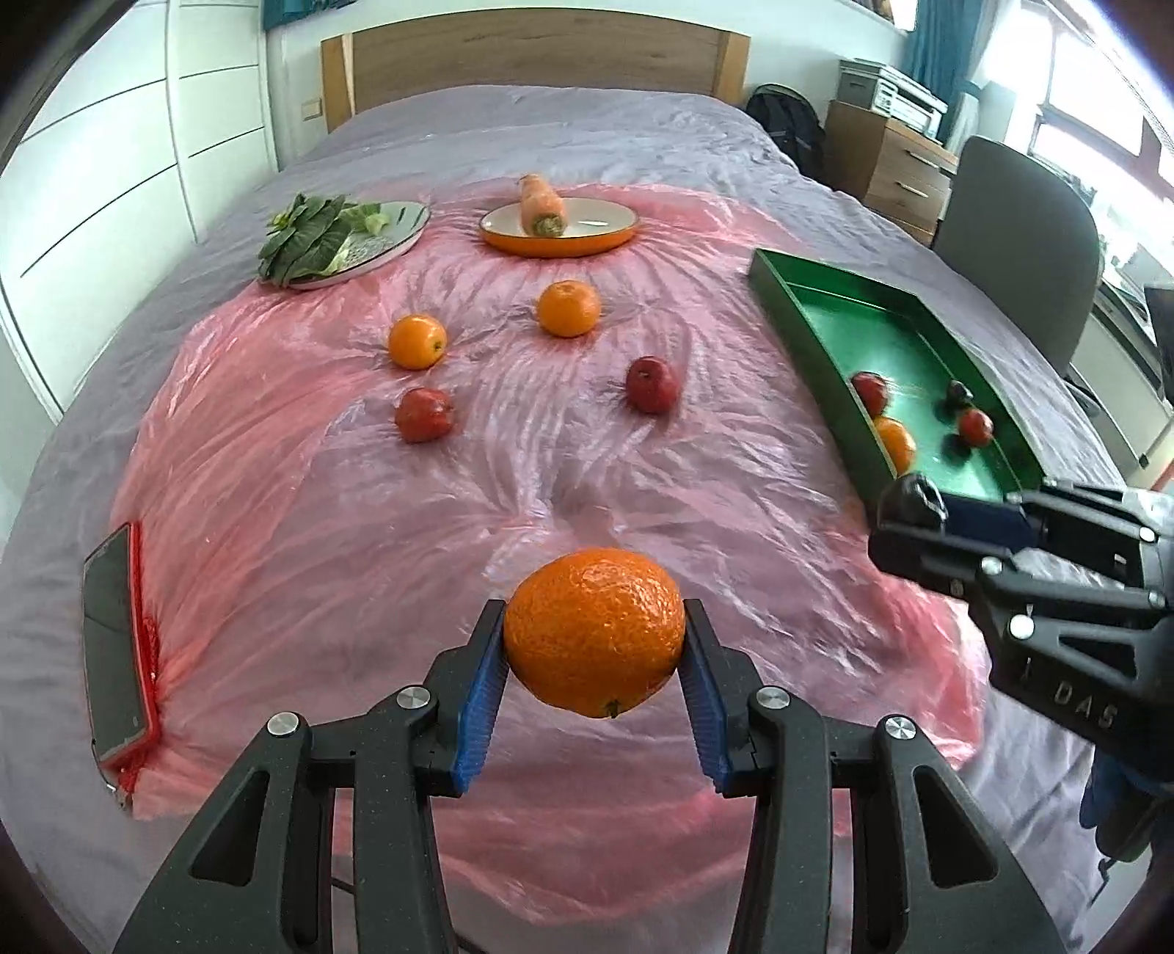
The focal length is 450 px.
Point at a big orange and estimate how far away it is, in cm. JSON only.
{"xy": [593, 634], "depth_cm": 9.1}
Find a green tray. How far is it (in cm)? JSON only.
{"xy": [841, 323], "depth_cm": 35.4}
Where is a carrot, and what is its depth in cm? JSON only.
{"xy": [544, 213], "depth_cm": 37.6}
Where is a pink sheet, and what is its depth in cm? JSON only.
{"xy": [315, 555], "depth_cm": 18.8}
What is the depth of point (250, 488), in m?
0.202
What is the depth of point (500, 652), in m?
0.101
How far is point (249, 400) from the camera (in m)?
0.236
